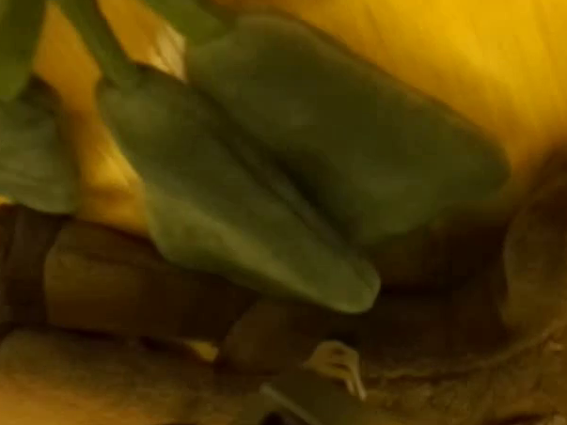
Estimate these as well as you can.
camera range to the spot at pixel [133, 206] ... 19.9 cm
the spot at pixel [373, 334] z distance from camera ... 16.9 cm
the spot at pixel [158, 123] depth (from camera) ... 13.7 cm
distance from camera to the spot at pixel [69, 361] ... 17.9 cm
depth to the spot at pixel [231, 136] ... 14.1 cm
